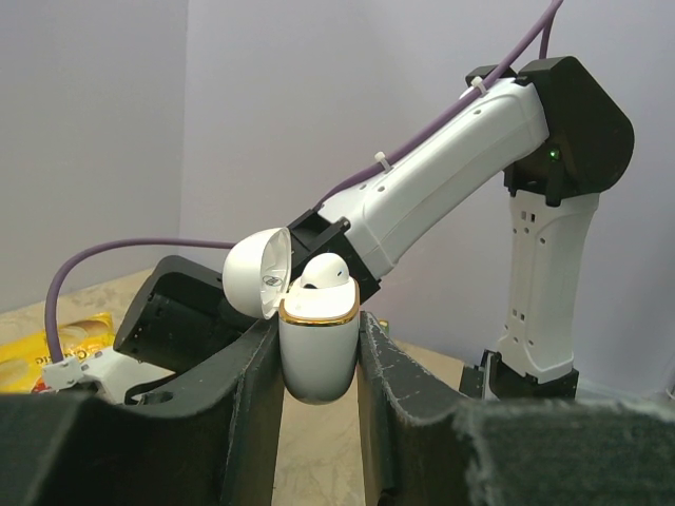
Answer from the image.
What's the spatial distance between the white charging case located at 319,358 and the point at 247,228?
Approximately 833 millimetres.

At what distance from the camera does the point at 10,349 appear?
Approximately 514 millimetres.

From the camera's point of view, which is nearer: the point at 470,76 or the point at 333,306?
The point at 333,306.

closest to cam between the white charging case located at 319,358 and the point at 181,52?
The white charging case located at 319,358.

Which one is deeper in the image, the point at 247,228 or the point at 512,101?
The point at 247,228.

